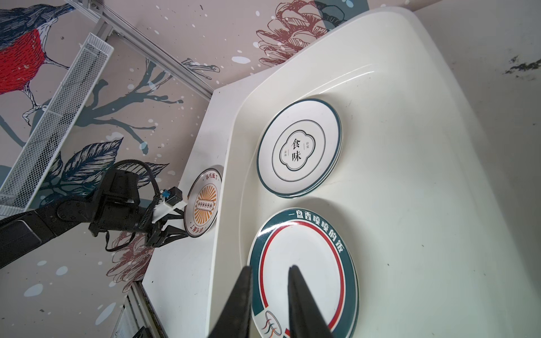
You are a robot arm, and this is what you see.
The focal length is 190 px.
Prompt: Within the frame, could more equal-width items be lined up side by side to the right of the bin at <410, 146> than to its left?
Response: No.

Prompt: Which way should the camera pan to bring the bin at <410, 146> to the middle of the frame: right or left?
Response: Right.

